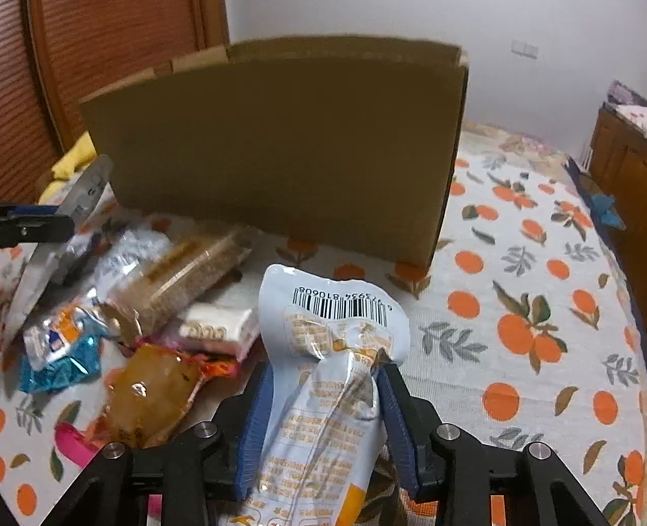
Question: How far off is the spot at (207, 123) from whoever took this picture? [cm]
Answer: 16.8cm

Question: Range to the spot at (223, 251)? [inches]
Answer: 6.9in

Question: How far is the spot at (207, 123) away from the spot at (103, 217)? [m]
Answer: 0.185m

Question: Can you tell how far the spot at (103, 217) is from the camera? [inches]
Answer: 10.4in

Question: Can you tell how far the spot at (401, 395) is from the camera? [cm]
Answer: 8.9cm

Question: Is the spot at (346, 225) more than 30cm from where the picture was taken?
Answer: No

